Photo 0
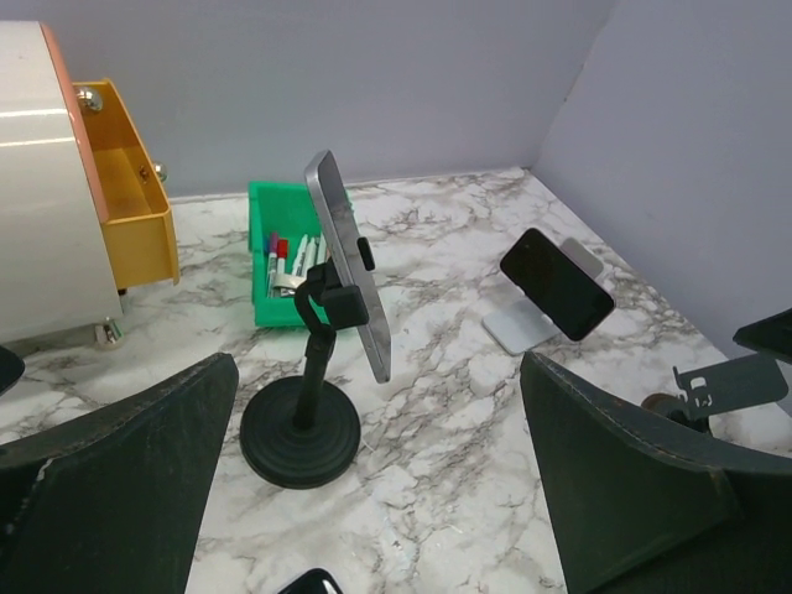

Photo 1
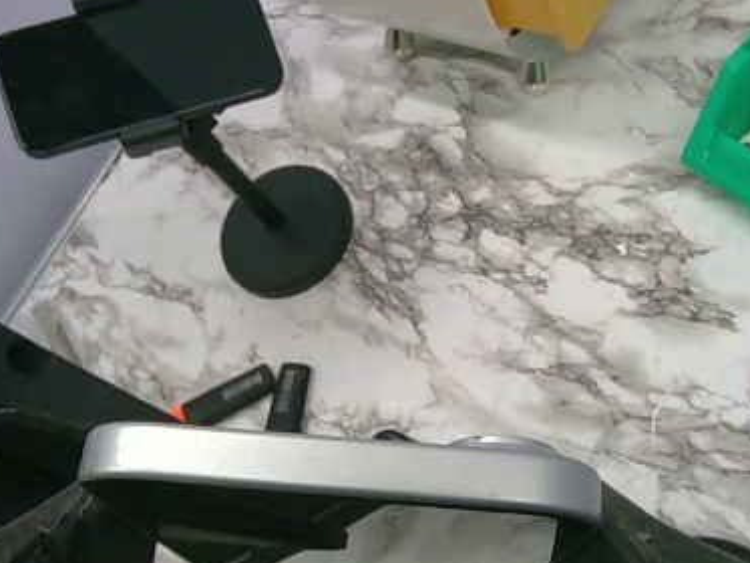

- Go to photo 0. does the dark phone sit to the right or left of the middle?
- Right.
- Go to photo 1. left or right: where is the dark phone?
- Left.
